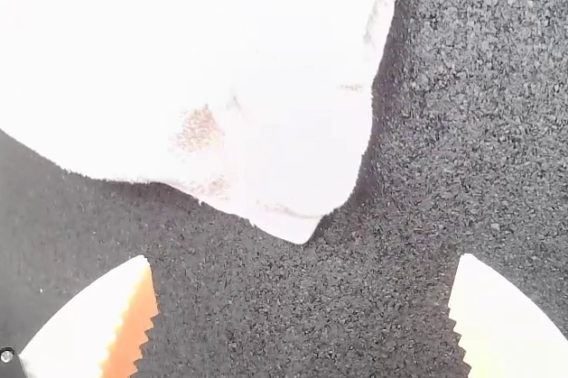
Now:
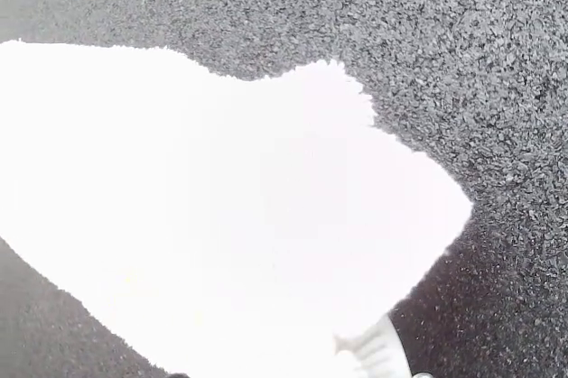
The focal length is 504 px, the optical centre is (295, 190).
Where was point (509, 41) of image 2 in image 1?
out of view
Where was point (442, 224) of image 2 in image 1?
[314, 12]
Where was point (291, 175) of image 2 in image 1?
[221, 11]
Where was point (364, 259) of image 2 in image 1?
[268, 46]
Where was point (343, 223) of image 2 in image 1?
[254, 28]
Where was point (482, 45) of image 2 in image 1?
out of view
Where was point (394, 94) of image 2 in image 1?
out of view
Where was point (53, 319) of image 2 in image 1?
[44, 190]
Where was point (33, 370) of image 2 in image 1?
[23, 252]
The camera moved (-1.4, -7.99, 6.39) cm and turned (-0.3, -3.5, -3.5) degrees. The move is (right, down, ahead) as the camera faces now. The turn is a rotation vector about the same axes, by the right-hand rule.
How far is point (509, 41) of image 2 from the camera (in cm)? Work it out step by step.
In image 1: out of view, so can't triangulate
Depth by eye ≈ 11.5 cm
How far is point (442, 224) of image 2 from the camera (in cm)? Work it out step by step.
In image 1: (314, 12)
Lens distortion: too large to triangulate
Depth by eye ≈ 12.4 cm
